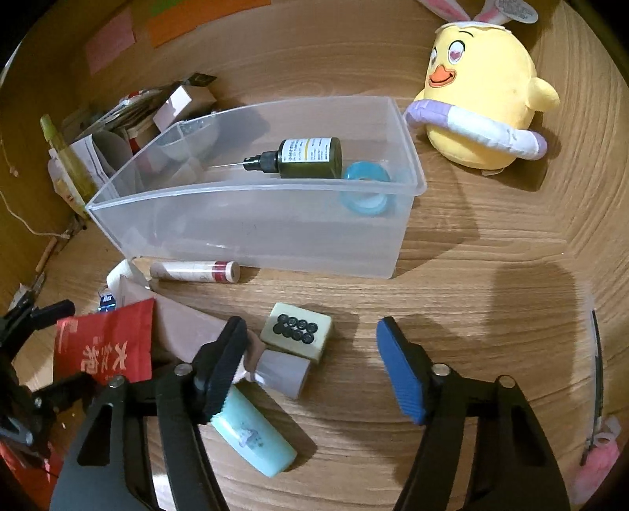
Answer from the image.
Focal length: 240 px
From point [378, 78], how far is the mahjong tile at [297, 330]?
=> ~33.4 cm
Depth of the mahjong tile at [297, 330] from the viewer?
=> ~12.2 cm
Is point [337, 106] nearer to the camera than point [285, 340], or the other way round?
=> Point [285, 340]
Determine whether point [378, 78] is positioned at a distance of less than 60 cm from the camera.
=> Yes
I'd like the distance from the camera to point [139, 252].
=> ~19.7 cm
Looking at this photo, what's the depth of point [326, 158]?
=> ~18.7 cm
